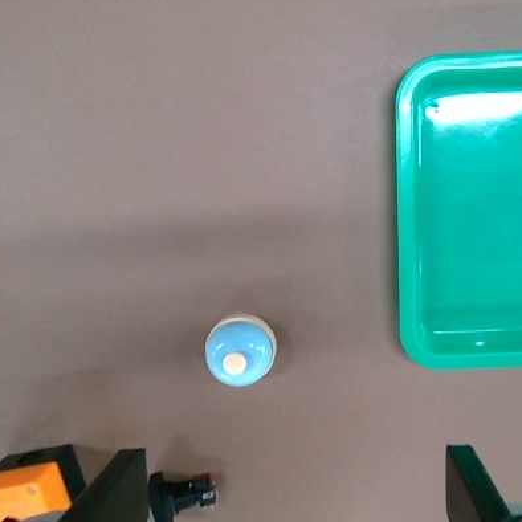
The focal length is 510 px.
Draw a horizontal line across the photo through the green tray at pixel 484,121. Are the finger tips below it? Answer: Yes.
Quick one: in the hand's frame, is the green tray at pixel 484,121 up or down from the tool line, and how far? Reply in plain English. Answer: The up/down offset of the green tray at pixel 484,121 from the tool axis, in gripper coordinates, is 15.4 cm up.
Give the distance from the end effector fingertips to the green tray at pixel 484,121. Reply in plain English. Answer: The distance from the fingertips to the green tray at pixel 484,121 is 36.1 cm.
